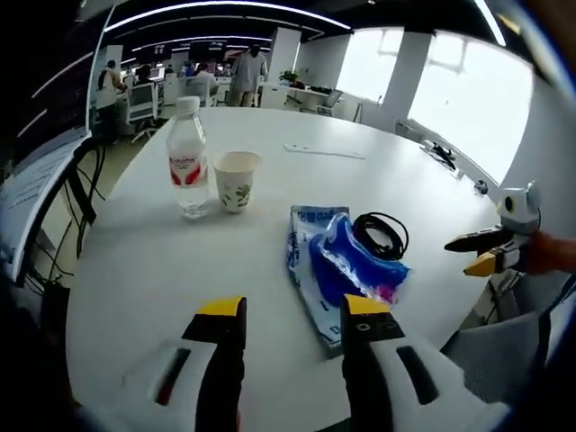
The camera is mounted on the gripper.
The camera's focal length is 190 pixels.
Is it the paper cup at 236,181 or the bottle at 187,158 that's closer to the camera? The bottle
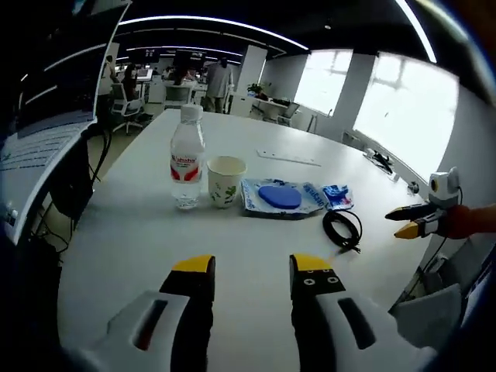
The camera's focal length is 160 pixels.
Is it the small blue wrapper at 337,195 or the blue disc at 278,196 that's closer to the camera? The blue disc
